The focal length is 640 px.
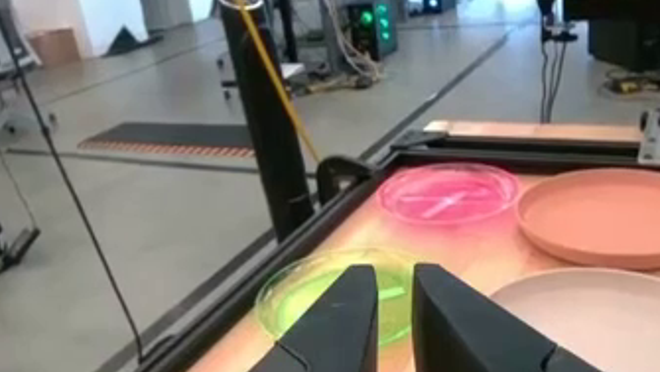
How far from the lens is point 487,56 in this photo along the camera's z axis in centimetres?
491.0

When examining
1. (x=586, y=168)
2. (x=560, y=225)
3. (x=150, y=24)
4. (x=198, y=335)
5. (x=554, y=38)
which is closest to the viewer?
(x=198, y=335)

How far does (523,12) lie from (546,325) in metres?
5.94

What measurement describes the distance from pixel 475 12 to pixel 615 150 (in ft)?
18.87

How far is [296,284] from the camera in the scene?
590mm

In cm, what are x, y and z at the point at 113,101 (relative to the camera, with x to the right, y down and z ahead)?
(-180.4, -70.4, 532.3)

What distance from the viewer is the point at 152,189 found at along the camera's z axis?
136.07 inches

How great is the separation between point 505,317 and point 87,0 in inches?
269.81

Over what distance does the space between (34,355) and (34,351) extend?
0.058 ft

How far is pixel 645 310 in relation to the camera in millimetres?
486

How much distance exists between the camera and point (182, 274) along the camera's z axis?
100.74 inches

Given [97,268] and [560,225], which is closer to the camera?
[560,225]

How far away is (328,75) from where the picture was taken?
16.594 feet

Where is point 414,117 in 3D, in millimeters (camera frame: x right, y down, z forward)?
(512, -415, 3861)

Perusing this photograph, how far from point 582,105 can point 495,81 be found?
2.787ft

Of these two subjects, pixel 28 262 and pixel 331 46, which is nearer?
pixel 28 262

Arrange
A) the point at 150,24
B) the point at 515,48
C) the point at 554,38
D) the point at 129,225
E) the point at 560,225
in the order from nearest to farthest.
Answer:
the point at 560,225
the point at 554,38
the point at 129,225
the point at 515,48
the point at 150,24

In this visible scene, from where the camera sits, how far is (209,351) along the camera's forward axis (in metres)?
0.52

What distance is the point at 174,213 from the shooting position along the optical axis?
10.274 feet

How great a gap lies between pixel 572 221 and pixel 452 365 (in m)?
0.60

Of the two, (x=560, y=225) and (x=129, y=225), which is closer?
(x=560, y=225)

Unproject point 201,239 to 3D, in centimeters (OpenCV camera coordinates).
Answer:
(-56.7, 23.6, 283.2)

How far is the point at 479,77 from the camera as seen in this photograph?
438.1 cm
